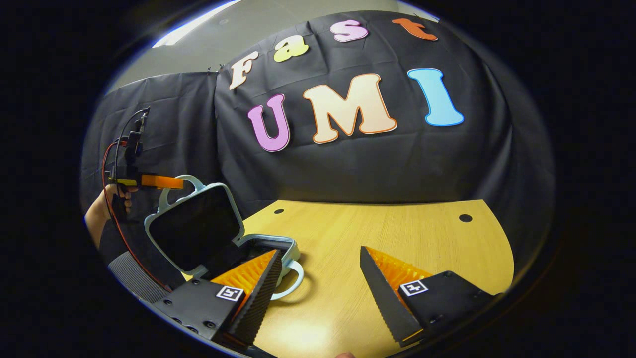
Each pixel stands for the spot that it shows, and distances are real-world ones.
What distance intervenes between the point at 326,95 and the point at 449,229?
0.765m

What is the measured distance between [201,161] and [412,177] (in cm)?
120.0

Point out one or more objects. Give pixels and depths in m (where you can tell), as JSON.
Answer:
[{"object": "counter", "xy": [387, 234], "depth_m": 0.457}, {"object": "raised lid", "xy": [195, 228]}, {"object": "suitcase", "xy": [270, 244], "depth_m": 0.448}]

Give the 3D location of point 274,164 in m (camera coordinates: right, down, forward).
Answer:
(-0.236, -0.115, 0.820)

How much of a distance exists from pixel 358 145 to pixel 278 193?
1.710ft

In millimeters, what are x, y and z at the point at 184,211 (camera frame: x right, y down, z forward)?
(-335, 79, 287)

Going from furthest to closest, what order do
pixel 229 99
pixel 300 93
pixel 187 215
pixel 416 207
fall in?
1. pixel 229 99
2. pixel 300 93
3. pixel 416 207
4. pixel 187 215

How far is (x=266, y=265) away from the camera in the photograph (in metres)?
0.114

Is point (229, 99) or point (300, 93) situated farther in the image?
point (229, 99)

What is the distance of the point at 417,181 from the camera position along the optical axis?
576 millimetres

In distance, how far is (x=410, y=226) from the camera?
1.514ft

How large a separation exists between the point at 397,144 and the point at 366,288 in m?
0.573

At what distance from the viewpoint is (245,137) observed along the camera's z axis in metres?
0.840

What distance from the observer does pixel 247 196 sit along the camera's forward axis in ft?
3.267

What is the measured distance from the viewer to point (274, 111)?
0.703m

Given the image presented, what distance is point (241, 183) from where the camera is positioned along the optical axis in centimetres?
97.3

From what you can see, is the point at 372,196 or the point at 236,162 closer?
the point at 372,196

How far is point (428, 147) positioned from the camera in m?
0.516
